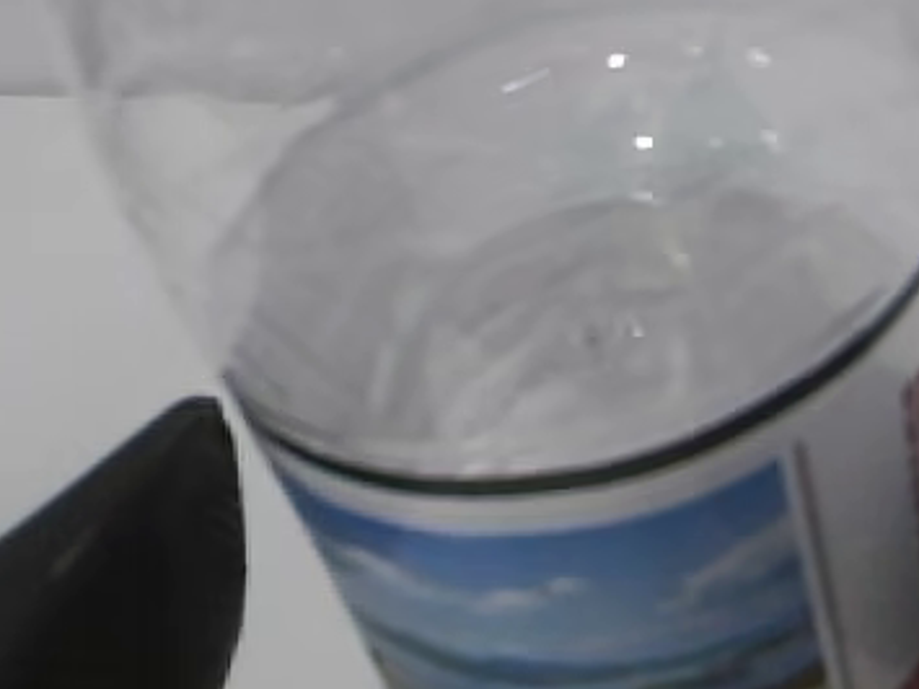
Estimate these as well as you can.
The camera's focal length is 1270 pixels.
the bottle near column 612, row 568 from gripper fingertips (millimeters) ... 35
